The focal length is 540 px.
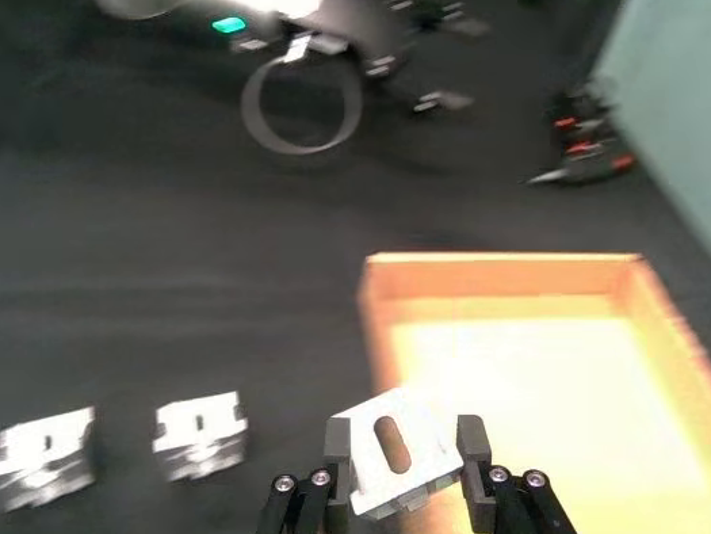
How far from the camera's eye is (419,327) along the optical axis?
35.9 cm

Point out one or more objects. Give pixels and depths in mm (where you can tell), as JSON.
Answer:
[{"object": "angle iron", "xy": [390, 456]}, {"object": "box", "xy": [541, 385], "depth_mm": 347}]

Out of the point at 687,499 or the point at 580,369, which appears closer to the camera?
the point at 687,499

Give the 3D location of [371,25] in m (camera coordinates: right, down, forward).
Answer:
(0.012, -0.177, 0.384)

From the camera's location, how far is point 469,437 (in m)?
0.151

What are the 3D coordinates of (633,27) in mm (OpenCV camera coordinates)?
(528, -455, 984)

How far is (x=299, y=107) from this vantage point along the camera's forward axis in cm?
49.8

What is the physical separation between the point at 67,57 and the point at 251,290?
12.50 inches

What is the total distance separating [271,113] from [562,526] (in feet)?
1.423

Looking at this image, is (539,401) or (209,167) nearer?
(539,401)

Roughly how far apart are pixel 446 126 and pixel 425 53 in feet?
0.489

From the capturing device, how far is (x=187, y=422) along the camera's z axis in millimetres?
279

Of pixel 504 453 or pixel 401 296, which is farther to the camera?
pixel 401 296

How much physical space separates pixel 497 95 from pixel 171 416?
1.575 ft

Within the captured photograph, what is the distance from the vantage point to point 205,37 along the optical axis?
0.553m

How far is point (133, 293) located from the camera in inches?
13.34

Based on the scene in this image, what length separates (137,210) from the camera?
38.4 cm

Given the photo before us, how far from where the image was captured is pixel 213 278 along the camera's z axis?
14.06 inches
